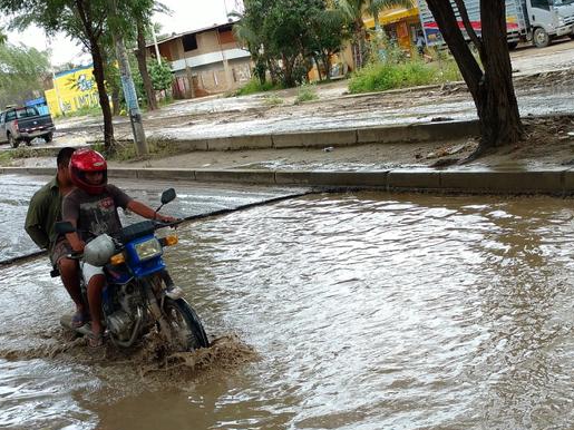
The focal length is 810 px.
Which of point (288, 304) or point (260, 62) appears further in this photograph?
point (260, 62)

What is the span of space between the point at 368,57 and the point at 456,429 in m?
31.4

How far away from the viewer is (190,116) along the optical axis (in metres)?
34.0

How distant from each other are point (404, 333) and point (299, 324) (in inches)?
35.0

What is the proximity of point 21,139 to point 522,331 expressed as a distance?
34.6 metres

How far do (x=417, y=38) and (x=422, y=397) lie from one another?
137ft

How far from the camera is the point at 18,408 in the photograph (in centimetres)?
512

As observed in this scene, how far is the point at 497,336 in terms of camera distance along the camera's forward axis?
4719 millimetres

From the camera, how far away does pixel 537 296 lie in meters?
5.27

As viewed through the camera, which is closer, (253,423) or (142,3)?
(253,423)

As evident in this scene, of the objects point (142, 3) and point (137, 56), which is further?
point (137, 56)

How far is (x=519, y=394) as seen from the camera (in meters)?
3.91

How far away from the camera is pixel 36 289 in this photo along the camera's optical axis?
8.25 metres

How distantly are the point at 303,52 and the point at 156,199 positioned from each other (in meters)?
31.0

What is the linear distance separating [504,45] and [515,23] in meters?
23.2

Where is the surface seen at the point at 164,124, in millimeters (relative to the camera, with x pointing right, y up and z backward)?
(-4760, 3544, -32133)

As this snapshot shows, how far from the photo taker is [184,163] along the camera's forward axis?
17.0m

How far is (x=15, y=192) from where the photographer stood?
17929 mm

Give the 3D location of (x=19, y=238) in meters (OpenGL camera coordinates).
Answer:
(-3.63, -0.33, -11.31)

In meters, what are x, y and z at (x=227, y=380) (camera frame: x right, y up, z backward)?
(-0.35, -1.00, -4.89)

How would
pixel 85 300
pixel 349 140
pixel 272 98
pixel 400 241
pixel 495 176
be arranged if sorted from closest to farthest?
pixel 85 300 → pixel 400 241 → pixel 495 176 → pixel 349 140 → pixel 272 98

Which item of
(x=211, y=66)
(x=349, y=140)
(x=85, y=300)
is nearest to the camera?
(x=85, y=300)

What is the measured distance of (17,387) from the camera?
5499mm
